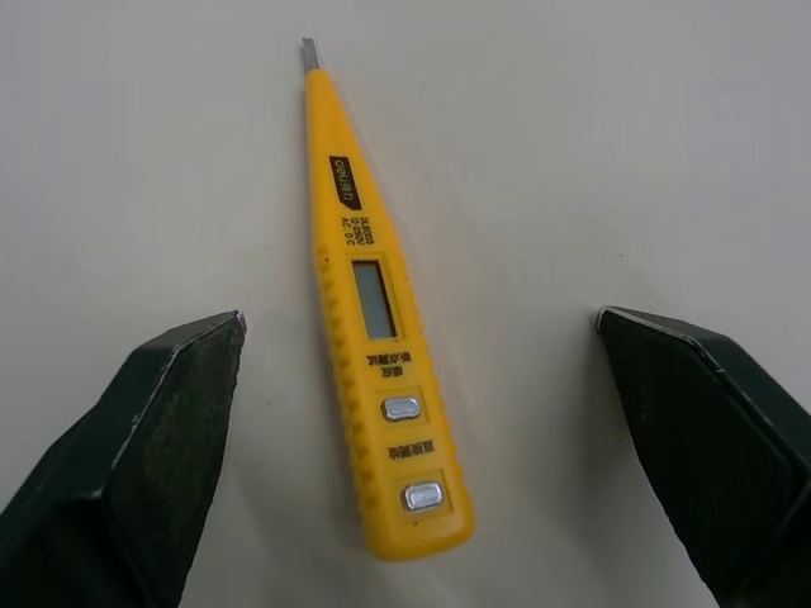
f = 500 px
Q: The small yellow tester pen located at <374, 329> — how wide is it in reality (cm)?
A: 1.7 cm
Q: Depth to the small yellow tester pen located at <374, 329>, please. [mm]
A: 88 mm
